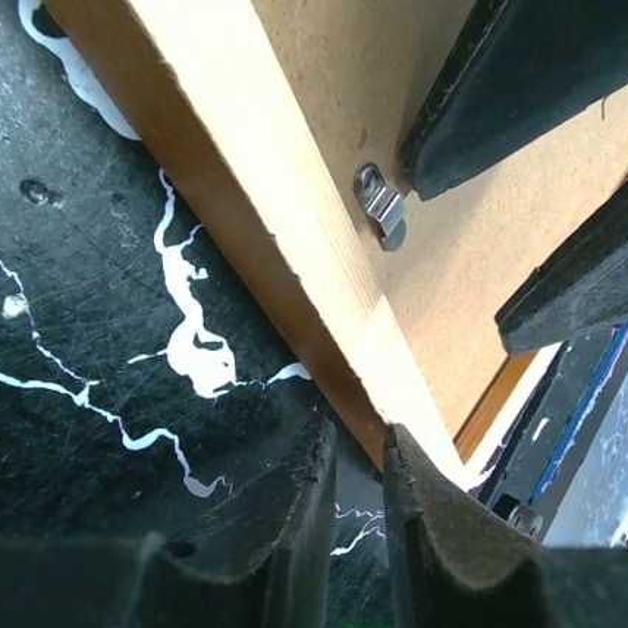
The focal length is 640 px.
**Question:** How far must I push the gripper forward so the fingertips line up with the small metal clip at pixel 383,204?
**Answer:** about 2.3 centimeters

**Question:** Are you pointing at the small metal clip at pixel 383,204 closely enough that the miss is under 3 centimeters? (Y/N)
**Answer:** N

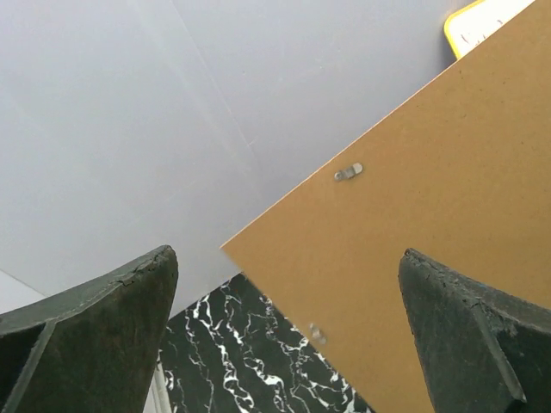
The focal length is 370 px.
**Question:** How far must I push the gripper forward so the fingertips line up with the small metal clip at pixel 354,169?
**Answer:** about 12.3 centimeters

**Question:** Are you pointing at the small metal clip at pixel 354,169 closely enough that the miss is under 3.7 centimeters? (Y/N)
**Answer:** N

